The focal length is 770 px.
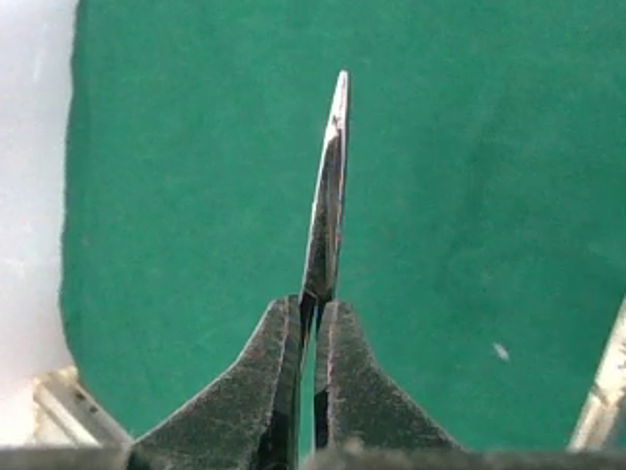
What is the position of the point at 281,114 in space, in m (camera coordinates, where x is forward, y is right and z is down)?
(0.286, -0.011, -0.045)

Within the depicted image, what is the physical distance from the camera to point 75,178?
0.432 meters

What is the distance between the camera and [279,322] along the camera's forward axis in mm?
133

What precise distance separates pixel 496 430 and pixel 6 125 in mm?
325

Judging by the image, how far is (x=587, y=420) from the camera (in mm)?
210

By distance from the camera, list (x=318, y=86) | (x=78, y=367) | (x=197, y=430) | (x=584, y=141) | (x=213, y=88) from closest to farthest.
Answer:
1. (x=197, y=430)
2. (x=584, y=141)
3. (x=318, y=86)
4. (x=213, y=88)
5. (x=78, y=367)

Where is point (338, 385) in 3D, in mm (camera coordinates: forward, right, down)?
(101, 3, 20)

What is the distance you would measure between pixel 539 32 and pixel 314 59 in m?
0.090

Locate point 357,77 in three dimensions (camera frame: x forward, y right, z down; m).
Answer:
(0.254, 0.015, -0.053)

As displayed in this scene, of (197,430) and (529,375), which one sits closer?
(197,430)

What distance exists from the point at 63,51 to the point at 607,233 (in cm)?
34.1

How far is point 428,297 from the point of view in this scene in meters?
0.247

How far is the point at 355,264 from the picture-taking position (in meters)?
0.269

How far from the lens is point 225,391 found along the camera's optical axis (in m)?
0.100

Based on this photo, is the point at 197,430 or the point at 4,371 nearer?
the point at 197,430

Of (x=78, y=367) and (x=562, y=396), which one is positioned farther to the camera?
(x=78, y=367)

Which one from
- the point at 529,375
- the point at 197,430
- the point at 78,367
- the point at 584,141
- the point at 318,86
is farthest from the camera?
the point at 78,367

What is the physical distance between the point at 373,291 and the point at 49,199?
0.272 metres

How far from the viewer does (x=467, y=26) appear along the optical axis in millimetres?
219

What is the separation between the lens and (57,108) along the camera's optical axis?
44.9cm

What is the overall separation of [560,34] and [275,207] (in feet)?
0.442

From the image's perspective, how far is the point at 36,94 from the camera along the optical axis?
43.7 cm
